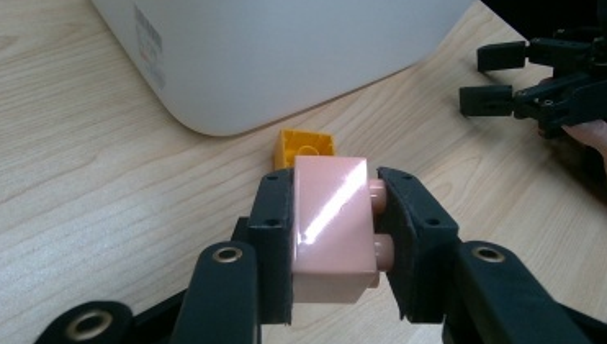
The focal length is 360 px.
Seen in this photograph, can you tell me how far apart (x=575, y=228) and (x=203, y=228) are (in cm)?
28.0

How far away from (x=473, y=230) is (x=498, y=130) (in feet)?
0.381

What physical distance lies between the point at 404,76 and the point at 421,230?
0.258 metres

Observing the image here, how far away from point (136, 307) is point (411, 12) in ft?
0.703

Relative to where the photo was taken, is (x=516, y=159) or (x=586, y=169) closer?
(x=516, y=159)

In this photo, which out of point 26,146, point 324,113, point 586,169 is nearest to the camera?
point 26,146

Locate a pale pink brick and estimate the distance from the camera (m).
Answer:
(331, 228), 0.090 m

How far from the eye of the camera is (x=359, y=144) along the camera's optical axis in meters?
0.248

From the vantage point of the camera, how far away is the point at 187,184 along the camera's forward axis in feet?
0.631

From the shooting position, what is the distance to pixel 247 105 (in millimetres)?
187

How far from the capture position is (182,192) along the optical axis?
189 millimetres

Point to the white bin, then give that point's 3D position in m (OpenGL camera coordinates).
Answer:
(282, 38), at (-0.009, 0.058, -0.156)

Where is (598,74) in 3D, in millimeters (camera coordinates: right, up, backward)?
(205, 68, -248)

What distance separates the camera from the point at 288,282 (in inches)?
3.05

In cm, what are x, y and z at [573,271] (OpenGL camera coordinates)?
(19.3, -7.1, -25.1)

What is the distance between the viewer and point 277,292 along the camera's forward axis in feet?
0.254

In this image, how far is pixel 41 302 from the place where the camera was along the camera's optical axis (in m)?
0.145

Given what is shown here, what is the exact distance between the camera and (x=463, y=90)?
28.8 cm

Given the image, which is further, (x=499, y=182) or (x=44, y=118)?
(x=499, y=182)

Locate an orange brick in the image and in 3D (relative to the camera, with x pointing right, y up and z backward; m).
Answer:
(306,144), at (0.002, 0.016, -0.210)
